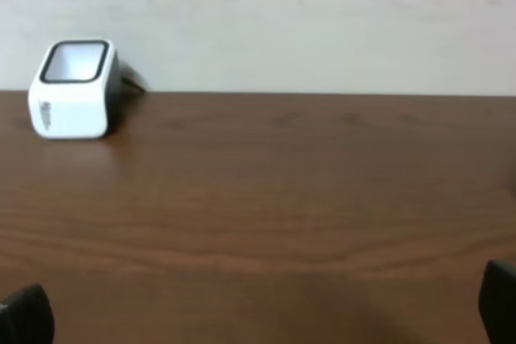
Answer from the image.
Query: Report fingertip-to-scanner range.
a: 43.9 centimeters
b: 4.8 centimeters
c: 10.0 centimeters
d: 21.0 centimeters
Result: a
